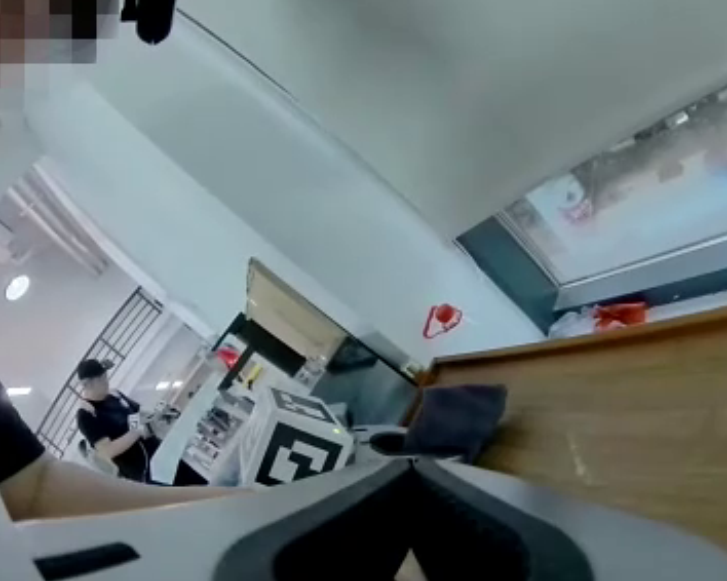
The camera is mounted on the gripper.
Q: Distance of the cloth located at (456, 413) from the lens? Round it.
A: 28 centimeters
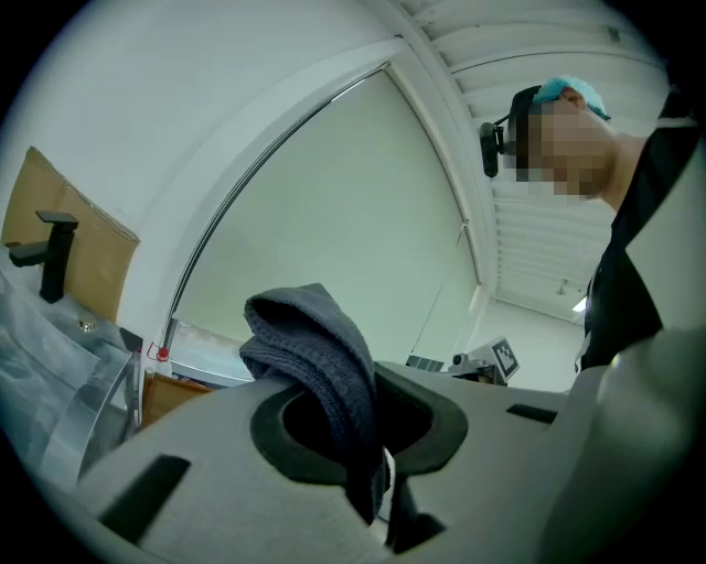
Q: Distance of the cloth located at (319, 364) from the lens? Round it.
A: 7 centimeters
